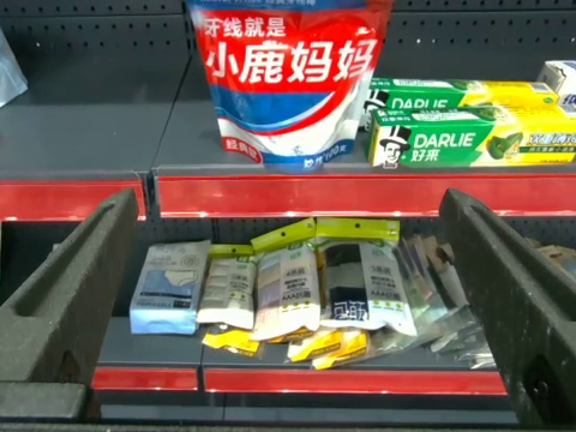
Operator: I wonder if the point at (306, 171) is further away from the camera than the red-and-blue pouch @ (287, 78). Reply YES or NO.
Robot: YES
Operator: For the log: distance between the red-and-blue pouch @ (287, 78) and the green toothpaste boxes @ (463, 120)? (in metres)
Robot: Close to 0.162m.
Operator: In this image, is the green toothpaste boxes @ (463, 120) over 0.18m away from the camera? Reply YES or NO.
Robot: YES
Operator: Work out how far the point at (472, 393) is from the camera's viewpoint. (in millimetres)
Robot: Approximately 739mm.
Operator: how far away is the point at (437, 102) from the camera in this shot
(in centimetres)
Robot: It's 38.6cm away.
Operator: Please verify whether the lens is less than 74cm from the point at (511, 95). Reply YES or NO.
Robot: YES
